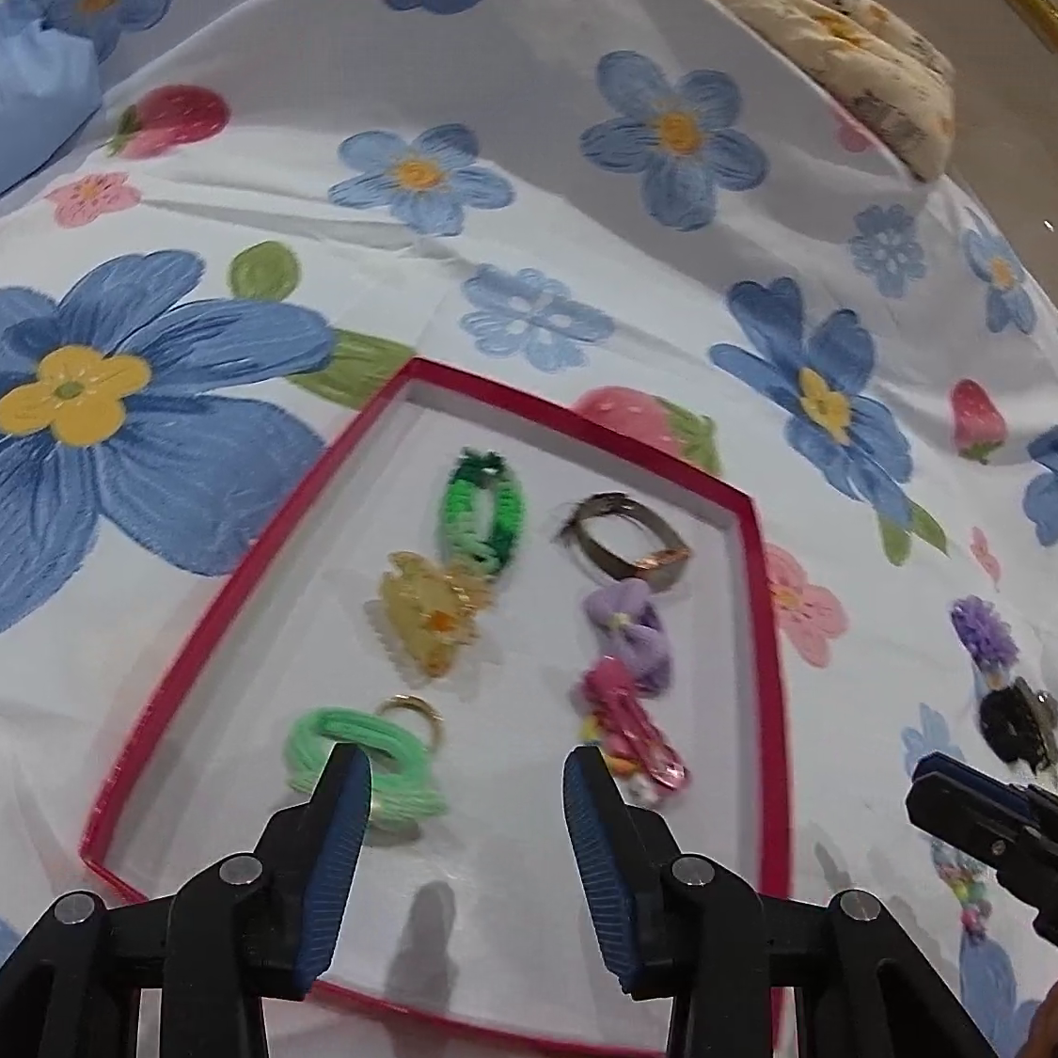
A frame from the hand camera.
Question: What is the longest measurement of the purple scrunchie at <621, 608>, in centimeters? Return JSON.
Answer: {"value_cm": 5.1}

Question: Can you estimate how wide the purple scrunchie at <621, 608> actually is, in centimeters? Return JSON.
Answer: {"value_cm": 2.6}

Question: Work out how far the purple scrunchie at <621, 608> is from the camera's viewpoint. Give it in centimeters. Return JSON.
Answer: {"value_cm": 24.1}

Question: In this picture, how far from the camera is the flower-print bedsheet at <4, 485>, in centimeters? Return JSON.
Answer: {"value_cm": 18.7}

